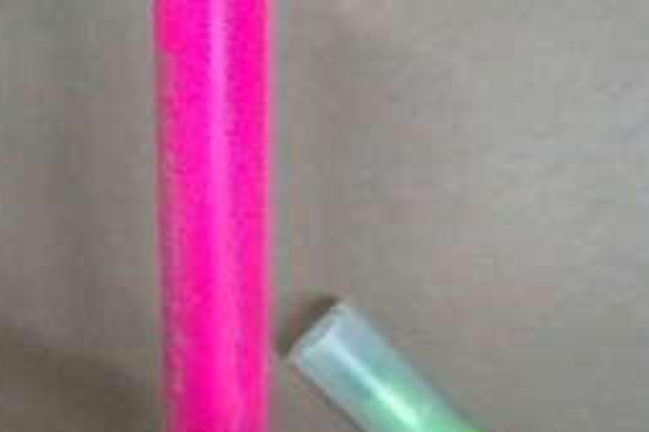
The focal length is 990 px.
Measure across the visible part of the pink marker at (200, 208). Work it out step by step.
Real span ≈ 1.4 cm
Endpoints: (159, 208), (264, 208)
Span in the image = 264 - 159 = 105 px
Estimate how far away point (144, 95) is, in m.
0.184
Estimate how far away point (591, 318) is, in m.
0.192
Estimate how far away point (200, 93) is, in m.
0.126
